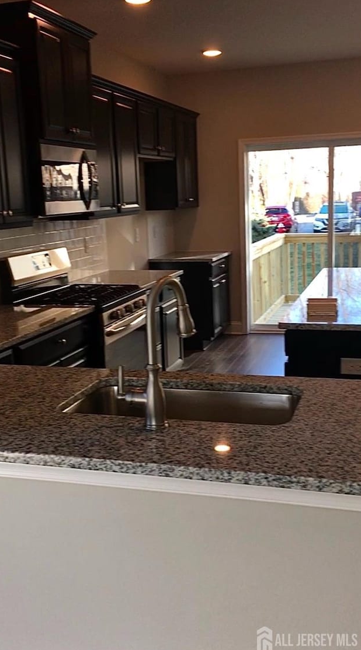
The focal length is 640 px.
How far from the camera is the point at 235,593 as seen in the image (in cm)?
134

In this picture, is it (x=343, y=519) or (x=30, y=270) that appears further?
(x=30, y=270)

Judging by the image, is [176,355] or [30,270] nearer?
[30,270]

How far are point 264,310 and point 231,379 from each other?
5175 mm

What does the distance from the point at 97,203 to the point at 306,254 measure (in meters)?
3.22

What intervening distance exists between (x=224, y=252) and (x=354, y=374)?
155 inches

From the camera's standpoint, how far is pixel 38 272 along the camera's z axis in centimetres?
403

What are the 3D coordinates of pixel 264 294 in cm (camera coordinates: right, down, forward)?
(92, -33, 697)

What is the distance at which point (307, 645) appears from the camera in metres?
1.30

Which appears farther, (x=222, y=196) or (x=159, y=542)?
(x=222, y=196)

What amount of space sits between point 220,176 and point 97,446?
5577mm

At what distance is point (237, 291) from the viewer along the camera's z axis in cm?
677

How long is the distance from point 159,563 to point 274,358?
4515 mm

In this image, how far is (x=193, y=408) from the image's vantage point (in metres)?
1.84

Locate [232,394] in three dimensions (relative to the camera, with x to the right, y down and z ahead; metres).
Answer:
(0.15, 0.20, 1.80)

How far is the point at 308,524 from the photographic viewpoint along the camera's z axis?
4.19 ft

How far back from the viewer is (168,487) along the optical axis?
1.34 m

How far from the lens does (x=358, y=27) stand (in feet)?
15.8

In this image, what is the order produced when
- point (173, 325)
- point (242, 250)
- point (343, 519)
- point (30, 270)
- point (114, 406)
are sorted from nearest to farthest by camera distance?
1. point (343, 519)
2. point (114, 406)
3. point (30, 270)
4. point (173, 325)
5. point (242, 250)

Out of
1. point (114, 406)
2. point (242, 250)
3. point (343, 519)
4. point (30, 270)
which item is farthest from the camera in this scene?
point (242, 250)

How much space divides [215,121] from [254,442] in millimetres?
5651

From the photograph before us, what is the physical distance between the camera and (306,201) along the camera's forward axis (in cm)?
665

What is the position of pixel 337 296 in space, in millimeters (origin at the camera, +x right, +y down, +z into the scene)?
(839, -155, 3417)
